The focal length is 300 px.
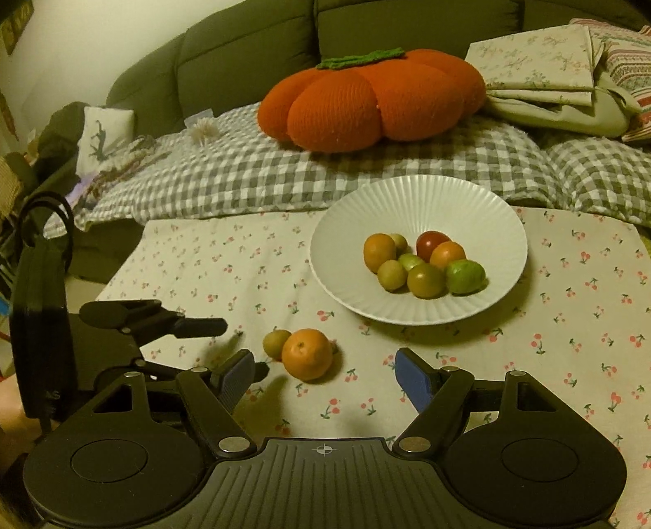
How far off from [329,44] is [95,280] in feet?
4.376

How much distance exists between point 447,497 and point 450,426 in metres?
0.026

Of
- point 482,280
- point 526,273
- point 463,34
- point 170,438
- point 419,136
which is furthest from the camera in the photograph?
point 463,34

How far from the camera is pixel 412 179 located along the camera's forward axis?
1.188ft

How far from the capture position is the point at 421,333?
25.4 cm

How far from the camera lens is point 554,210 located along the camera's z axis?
282 millimetres

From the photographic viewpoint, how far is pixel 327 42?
75.2 centimetres

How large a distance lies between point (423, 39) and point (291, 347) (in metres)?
0.820

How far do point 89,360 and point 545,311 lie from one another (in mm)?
359

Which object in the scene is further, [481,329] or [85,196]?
[85,196]

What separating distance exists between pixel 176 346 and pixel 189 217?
0.280 metres

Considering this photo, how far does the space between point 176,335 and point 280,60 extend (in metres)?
0.893

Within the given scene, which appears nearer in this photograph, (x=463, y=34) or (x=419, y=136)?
(x=419, y=136)

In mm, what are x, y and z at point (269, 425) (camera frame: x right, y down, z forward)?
(-47, 133, 227)

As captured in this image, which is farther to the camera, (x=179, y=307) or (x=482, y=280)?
(x=179, y=307)

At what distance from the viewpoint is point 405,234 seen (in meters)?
0.339

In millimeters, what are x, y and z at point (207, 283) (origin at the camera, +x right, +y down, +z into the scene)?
(-154, 24, 381)

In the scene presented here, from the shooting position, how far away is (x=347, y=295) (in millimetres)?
259

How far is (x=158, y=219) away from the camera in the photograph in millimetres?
555

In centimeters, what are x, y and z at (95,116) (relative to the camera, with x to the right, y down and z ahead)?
(-107.3, -71.4, 101.9)

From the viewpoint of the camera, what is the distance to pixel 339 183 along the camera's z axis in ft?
1.333

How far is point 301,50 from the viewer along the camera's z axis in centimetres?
77.4

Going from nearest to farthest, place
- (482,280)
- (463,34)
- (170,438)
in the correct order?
(170,438) < (482,280) < (463,34)
